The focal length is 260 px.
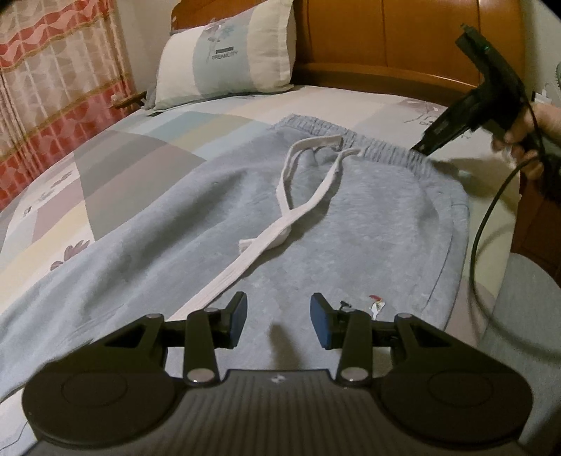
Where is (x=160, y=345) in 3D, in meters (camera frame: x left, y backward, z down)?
(0.042, -0.081, 0.038)

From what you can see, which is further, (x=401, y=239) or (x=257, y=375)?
(x=401, y=239)

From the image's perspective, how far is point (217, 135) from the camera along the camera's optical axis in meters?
0.530

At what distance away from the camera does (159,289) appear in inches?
8.89

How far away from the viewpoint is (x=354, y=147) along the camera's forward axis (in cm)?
32.1

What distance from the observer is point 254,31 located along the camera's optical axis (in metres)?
0.608

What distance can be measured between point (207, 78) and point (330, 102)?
0.456 m

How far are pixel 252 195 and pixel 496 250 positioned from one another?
0.896ft

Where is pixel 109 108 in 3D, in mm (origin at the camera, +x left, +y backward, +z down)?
(1499, -1784, -1147)

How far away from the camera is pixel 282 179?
275mm

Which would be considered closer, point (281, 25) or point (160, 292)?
point (160, 292)

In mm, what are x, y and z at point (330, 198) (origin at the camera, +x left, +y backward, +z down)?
(-57, -280, -41)

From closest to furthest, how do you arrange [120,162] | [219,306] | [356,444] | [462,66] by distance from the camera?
[356,444]
[219,306]
[462,66]
[120,162]

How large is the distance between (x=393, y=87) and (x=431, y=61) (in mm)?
138

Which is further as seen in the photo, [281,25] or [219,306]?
[281,25]

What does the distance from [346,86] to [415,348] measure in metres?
0.787

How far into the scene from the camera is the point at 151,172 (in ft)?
1.523

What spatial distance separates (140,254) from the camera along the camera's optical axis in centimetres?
24.8

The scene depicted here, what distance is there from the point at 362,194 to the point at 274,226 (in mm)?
106

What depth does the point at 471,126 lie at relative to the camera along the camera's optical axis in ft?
0.622

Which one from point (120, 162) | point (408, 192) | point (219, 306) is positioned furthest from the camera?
point (120, 162)

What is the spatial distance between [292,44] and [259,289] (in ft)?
2.513

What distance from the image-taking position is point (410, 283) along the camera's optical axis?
196 mm
